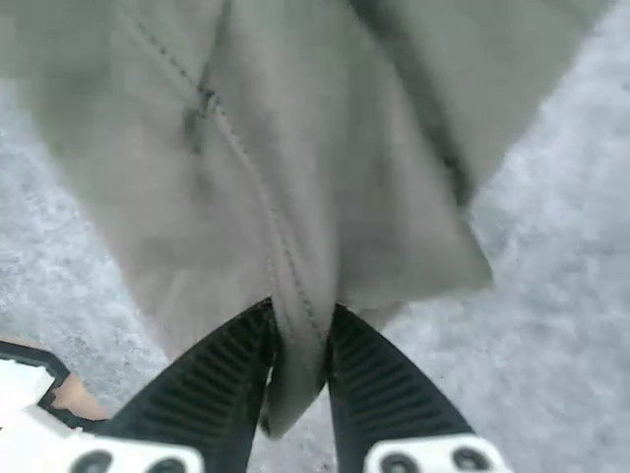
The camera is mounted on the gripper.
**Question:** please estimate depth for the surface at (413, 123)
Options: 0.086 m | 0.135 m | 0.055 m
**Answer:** 0.135 m

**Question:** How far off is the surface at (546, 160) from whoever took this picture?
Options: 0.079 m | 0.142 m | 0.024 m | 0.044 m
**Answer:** 0.142 m

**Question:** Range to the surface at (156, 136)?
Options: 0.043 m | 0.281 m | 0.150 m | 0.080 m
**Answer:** 0.150 m

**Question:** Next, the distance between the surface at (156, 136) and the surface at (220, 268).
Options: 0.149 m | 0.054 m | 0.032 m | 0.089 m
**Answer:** 0.054 m

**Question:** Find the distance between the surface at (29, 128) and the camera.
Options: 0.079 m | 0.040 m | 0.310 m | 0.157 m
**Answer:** 0.157 m

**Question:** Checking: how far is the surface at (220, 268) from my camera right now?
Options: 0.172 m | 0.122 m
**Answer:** 0.172 m

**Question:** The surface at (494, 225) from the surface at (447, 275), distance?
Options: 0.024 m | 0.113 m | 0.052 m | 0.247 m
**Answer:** 0.024 m

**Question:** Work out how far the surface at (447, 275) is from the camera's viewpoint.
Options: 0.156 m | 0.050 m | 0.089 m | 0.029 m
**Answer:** 0.156 m

